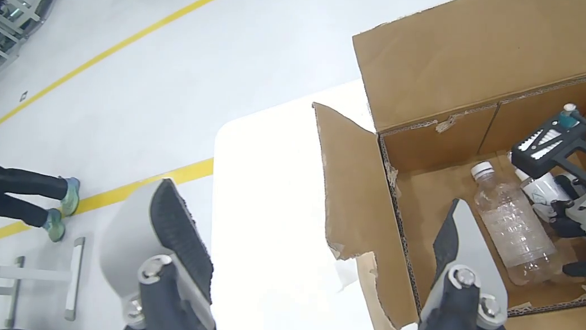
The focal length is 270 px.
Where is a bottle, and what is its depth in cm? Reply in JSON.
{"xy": [527, 252], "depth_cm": 37.0}
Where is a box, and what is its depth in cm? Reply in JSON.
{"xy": [459, 79], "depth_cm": 31.7}
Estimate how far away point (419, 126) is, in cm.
35.3
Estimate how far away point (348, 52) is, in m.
1.409
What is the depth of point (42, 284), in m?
1.621
